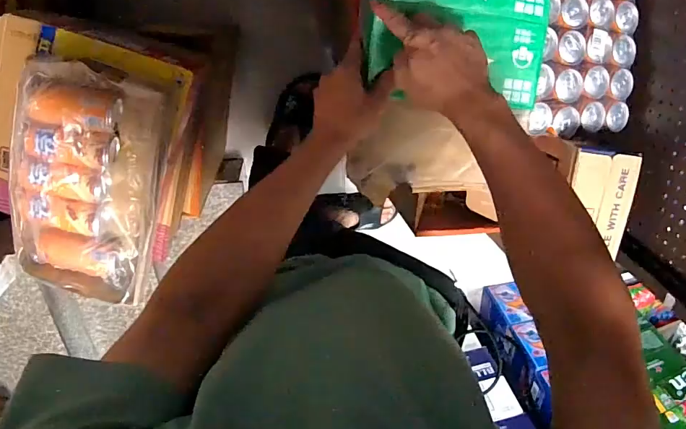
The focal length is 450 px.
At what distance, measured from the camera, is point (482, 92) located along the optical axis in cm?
37.2

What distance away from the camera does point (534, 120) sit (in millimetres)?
631

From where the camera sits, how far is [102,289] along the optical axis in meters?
0.64

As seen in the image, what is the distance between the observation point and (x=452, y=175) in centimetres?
57.8

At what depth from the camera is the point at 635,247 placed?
67.6 centimetres

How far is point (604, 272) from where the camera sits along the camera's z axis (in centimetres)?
29.3

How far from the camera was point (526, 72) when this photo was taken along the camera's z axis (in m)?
0.51

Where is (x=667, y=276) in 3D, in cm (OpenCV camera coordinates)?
(53.4, 11.8, 59.4)

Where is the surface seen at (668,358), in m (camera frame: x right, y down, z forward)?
(1.058, 0.503, 1.126)

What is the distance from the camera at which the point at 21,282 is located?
29.87 inches

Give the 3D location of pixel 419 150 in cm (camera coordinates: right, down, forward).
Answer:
(9.8, -8.2, 56.4)

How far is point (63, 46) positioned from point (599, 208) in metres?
0.84

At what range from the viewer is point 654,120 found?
1.961 ft

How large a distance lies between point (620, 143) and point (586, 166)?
5.69 inches

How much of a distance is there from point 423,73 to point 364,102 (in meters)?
0.09

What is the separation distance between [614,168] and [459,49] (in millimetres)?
396
